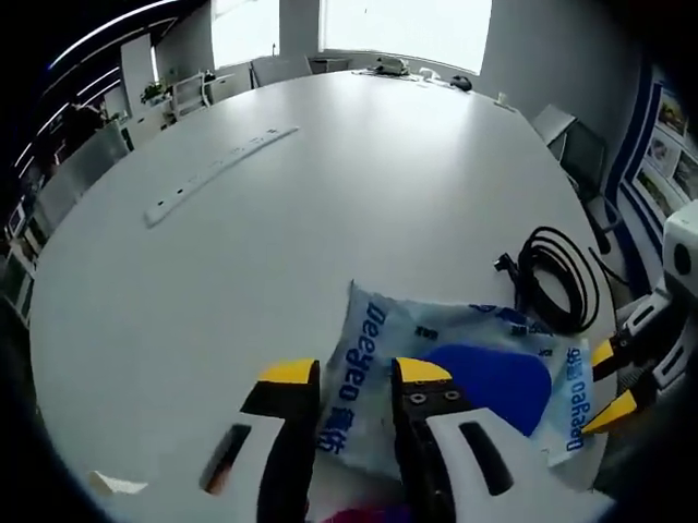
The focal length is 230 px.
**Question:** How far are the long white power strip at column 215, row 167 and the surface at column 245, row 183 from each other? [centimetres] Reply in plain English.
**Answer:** Estimated: 9.0 centimetres.

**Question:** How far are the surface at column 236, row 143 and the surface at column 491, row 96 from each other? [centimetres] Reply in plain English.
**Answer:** Estimated: 221.5 centimetres.

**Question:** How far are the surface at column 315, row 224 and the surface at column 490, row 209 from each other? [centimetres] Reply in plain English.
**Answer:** Estimated: 20.3 centimetres.

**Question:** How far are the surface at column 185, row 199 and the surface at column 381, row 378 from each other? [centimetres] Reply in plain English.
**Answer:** Estimated: 29.6 centimetres.

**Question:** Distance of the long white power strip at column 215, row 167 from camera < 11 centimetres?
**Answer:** No.

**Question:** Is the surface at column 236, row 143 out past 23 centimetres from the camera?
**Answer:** Yes.

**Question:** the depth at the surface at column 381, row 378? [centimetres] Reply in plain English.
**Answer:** Maybe 11.9 centimetres.

